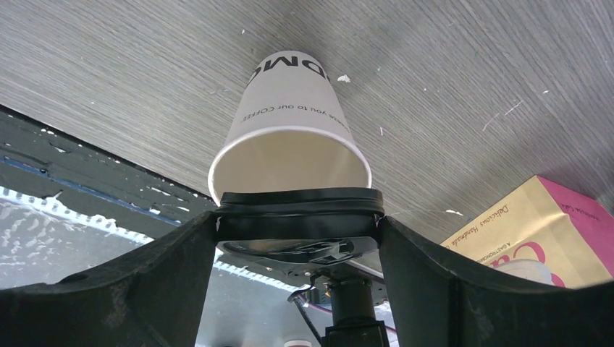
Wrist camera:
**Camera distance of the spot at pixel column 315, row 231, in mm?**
125 millimeters

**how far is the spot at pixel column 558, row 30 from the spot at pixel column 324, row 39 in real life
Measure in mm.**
169 millimeters

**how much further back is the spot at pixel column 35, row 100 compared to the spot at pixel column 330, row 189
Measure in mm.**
121 millimeters

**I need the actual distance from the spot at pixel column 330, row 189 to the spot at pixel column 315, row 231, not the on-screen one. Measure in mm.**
18 millimeters

